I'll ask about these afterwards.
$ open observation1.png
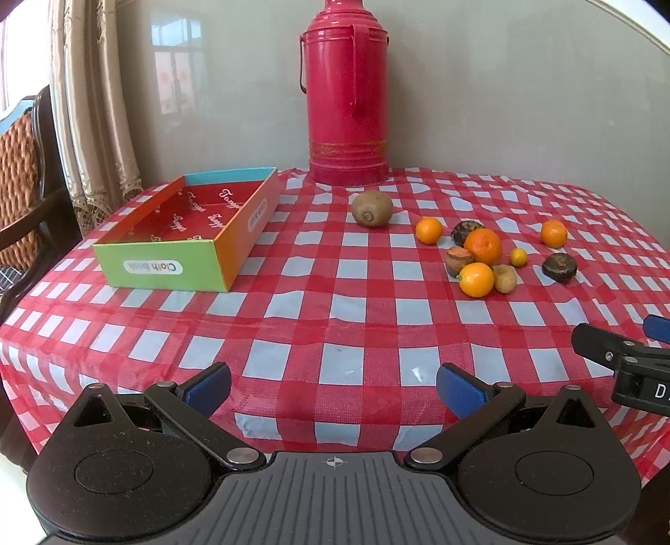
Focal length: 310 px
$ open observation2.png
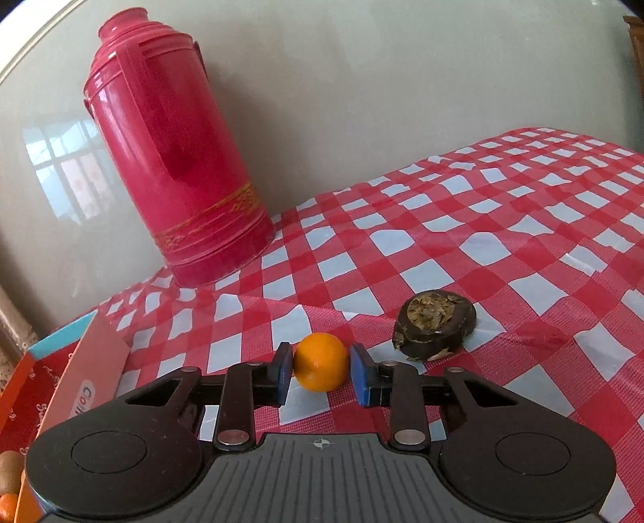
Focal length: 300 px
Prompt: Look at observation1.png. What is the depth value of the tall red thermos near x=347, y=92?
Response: roughly 41.7 cm

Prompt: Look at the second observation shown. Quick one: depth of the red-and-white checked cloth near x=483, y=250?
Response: roughly 21.0 cm

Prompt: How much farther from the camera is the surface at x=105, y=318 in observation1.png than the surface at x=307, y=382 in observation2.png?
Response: 11.3 cm

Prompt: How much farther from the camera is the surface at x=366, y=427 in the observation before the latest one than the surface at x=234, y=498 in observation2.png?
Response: 14.5 cm

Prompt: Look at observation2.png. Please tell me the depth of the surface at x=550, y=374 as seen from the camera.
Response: roughly 11.3 cm

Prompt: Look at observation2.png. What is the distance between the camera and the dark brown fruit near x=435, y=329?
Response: roughly 13.9 cm

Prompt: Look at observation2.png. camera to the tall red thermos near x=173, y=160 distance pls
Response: roughly 25.0 cm

